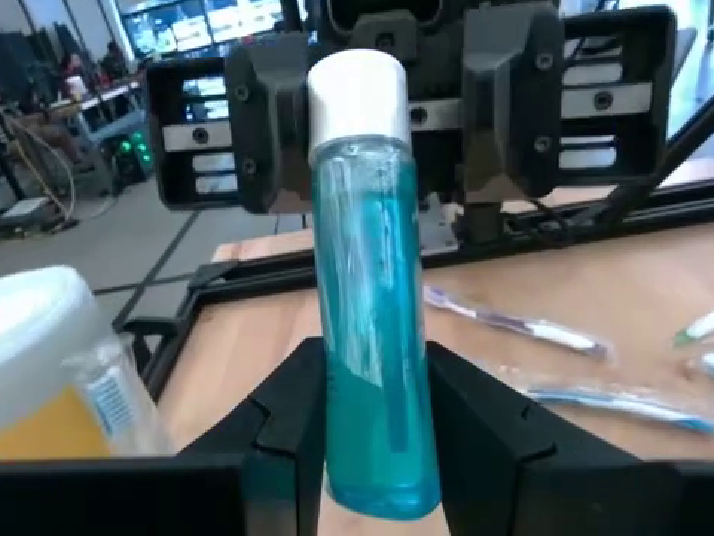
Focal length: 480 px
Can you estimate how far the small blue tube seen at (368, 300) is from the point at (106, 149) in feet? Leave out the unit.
15.8
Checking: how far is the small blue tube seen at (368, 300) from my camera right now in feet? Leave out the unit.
0.3
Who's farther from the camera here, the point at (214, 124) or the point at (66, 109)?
point at (66, 109)
